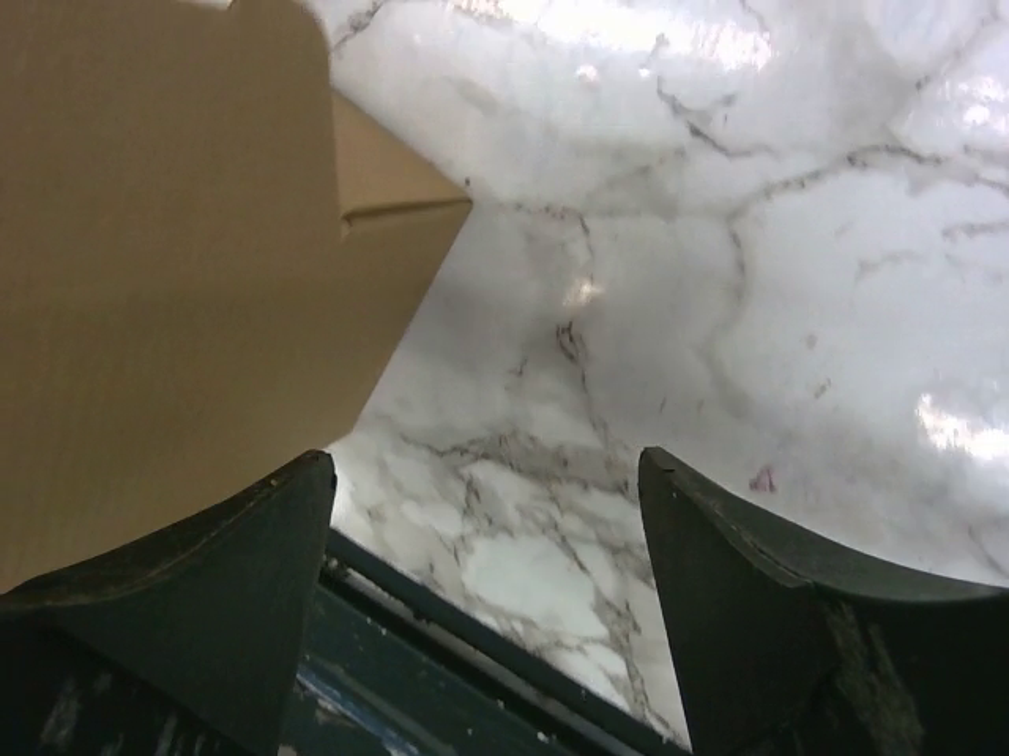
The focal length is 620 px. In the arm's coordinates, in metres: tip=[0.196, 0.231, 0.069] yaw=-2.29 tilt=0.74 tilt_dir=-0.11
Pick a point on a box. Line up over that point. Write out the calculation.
Box: at (212, 287)
Spot straight below the gripper: (571, 397)
Gap right in the picture ≈ -0.037 m
Gap up in the picture ≈ 0.045 m
Picture right, in the arm's axes = (cos(yaw), sin(yaw)) = (cos(-2.29), sin(-2.29)) = (-0.659, -0.752)
Picture up, in the arm's axes = (-sin(yaw), cos(yaw)) = (0.752, -0.659)
Move = gap right × picture right + gap up × picture up = -0.037 × (-0.659, -0.752) + 0.045 × (0.752, -0.659) = (0.058, -0.002) m
Target = tip + move = (0.196, 0.231) + (0.058, -0.002) = (0.254, 0.229) m
Length of the move = √(0.058² + (-0.002)²) = 0.058 m
Lined up before moving (within 0.02 m)? 0.058 ≥ 0.02, so no
